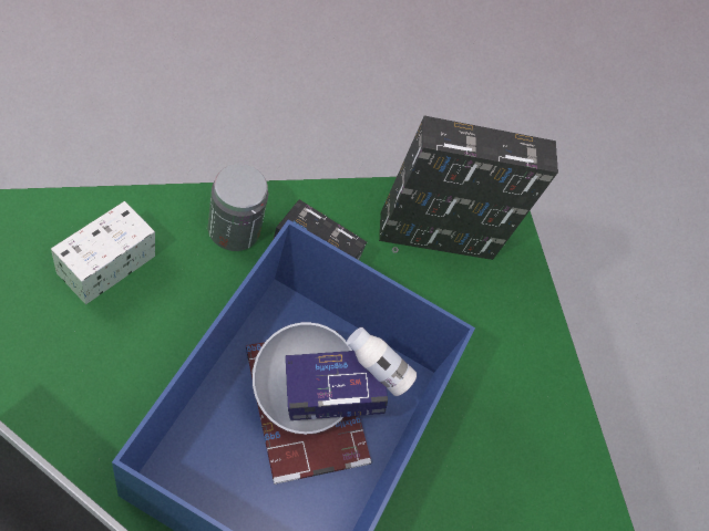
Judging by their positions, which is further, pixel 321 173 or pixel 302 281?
pixel 321 173

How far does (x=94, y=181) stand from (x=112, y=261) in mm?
1246

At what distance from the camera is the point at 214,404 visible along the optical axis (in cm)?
114.2

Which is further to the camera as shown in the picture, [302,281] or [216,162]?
[216,162]

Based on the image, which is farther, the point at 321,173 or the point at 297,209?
the point at 321,173

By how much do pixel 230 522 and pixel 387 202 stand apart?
55.7cm

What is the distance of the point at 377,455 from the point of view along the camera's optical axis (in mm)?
1157

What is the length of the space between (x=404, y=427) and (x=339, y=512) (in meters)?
0.161

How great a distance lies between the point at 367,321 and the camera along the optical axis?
47.97 inches

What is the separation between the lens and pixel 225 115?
2.505 meters

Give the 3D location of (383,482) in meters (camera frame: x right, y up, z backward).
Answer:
(0.039, -0.288, -1.059)

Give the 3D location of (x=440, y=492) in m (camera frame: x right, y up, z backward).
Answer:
(0.124, -0.328, -1.153)

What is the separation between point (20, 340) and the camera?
44.49 inches

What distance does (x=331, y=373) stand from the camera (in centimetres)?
106.6

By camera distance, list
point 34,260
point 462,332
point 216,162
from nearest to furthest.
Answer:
point 462,332 < point 34,260 < point 216,162

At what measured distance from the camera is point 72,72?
2461 millimetres

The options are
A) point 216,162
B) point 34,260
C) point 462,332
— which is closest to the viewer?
point 462,332

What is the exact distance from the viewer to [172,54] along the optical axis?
8.454 feet

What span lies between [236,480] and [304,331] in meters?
0.225

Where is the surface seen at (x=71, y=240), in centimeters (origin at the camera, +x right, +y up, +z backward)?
(-40.2, 3.5, -113.7)

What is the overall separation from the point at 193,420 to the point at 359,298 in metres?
0.294

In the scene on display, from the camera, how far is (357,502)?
1.118m

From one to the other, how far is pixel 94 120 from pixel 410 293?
1620 millimetres
